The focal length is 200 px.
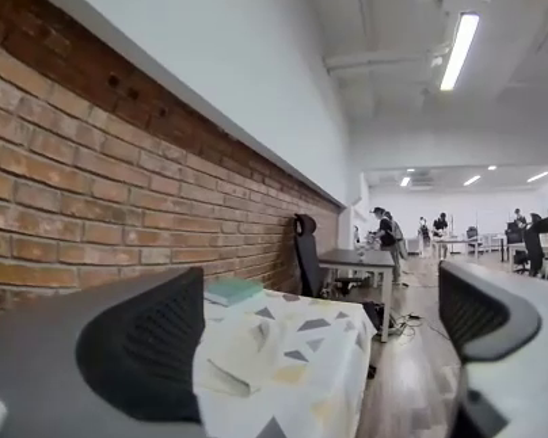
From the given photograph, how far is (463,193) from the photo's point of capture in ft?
12.30

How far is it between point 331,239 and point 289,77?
7.367ft

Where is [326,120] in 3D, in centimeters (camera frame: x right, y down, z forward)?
(50.8, -100.0, 184.2)

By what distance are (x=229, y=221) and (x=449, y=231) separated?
215.69 inches

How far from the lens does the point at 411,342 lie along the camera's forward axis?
5.025ft

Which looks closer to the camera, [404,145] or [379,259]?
[379,259]

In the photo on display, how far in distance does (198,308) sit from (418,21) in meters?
2.57

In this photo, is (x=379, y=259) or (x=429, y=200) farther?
(x=429, y=200)

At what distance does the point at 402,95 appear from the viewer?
2.18 meters

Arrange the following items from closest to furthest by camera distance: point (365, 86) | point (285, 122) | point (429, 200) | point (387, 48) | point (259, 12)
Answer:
point (259, 12), point (285, 122), point (387, 48), point (365, 86), point (429, 200)

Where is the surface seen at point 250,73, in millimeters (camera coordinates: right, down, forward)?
(-131, -612, 744)

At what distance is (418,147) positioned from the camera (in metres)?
2.42

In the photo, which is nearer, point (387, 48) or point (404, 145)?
point (387, 48)

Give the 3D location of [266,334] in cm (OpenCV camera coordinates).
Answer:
(-2.9, 31.4, 54.9)

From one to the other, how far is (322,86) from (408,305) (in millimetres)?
2956

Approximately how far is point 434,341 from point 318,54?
9.633ft

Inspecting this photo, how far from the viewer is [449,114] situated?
208.1cm

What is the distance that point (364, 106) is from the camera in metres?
2.62

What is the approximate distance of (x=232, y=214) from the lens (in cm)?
99.4

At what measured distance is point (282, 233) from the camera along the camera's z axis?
1.47 meters

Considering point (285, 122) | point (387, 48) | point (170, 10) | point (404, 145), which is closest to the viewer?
point (170, 10)

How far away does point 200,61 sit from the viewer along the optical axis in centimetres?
52.2

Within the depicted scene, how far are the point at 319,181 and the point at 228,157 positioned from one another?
3.389 ft
